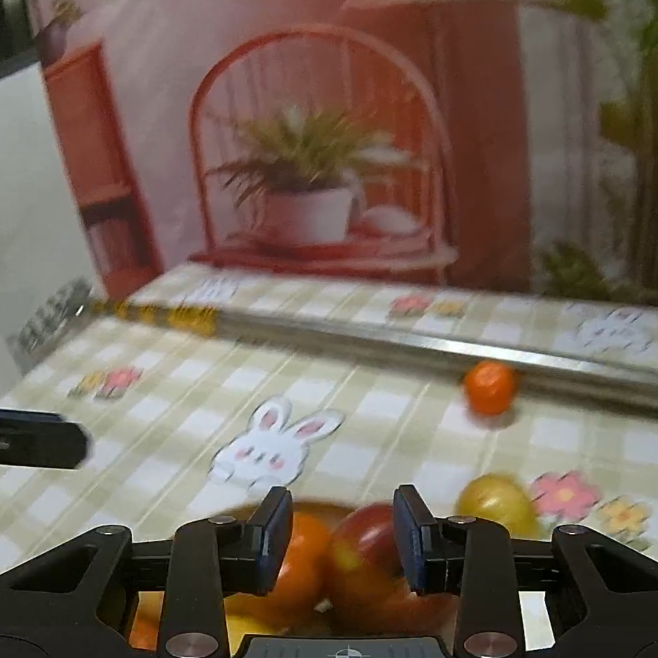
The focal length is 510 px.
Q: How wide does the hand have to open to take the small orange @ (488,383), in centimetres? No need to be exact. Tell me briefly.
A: To fit around the small orange @ (488,383), the fingers should spread 4 centimetres.
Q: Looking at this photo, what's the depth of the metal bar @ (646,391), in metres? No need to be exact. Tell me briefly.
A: The metal bar @ (646,391) lies at roughly 0.32 metres from the camera.
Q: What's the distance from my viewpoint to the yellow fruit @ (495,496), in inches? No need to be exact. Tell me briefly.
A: Looking through the camera, the yellow fruit @ (495,496) is about 10 inches away.
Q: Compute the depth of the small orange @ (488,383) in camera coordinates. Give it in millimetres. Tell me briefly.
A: From the viewpoint of this photo, the small orange @ (488,383) is 349 millimetres away.
